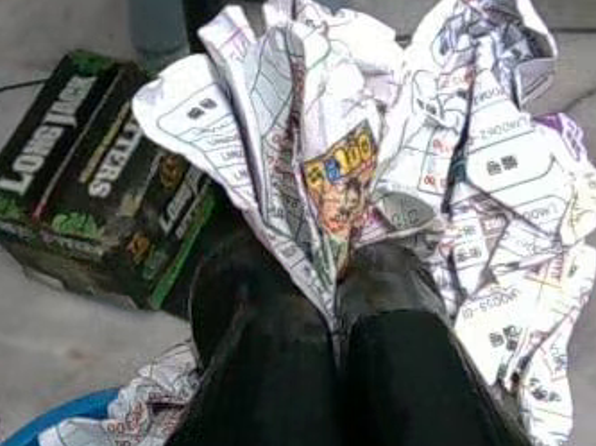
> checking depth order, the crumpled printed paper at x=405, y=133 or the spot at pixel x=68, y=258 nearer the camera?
The crumpled printed paper at x=405, y=133.
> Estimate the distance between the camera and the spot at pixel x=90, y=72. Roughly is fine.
The camera is 78 cm from the spot at pixel x=90, y=72.
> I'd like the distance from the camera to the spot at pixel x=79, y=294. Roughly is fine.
I'd estimate 80 cm.
